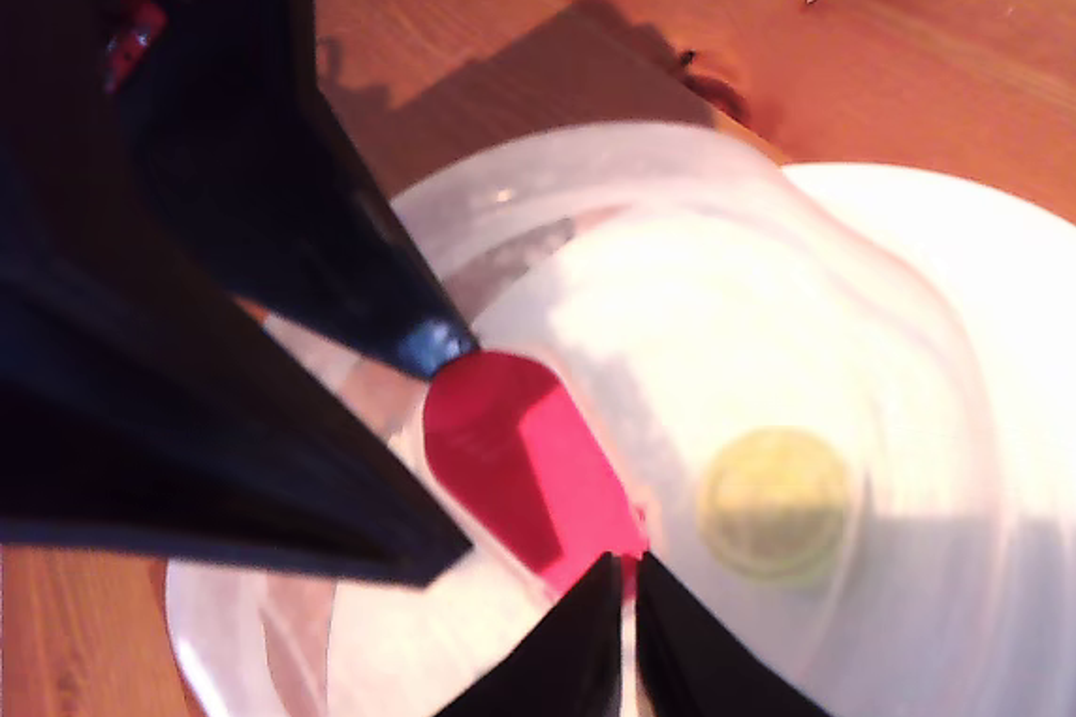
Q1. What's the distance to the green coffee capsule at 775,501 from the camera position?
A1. 19cm

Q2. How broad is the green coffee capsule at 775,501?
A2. 3cm

